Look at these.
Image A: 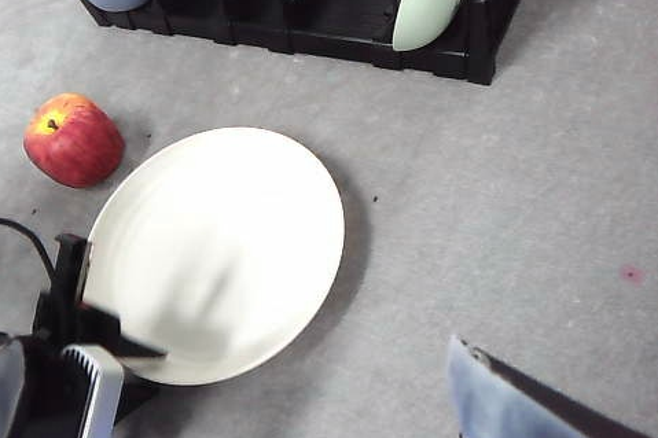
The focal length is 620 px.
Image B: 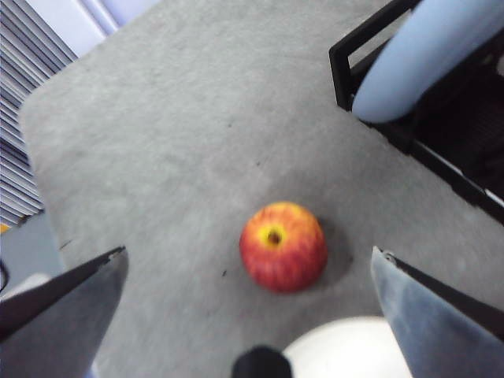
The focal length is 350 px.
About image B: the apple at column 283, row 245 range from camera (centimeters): 26.9
